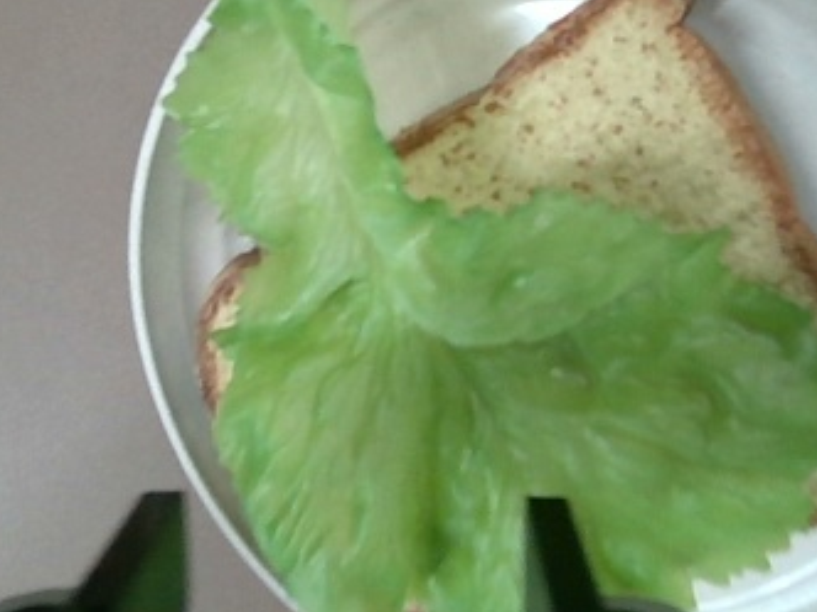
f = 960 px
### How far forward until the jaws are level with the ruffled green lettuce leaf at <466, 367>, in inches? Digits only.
0.8

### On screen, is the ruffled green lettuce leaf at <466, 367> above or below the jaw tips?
above

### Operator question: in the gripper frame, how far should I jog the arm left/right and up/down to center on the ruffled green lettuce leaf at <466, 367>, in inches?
0.8 to the right, 1.0 up

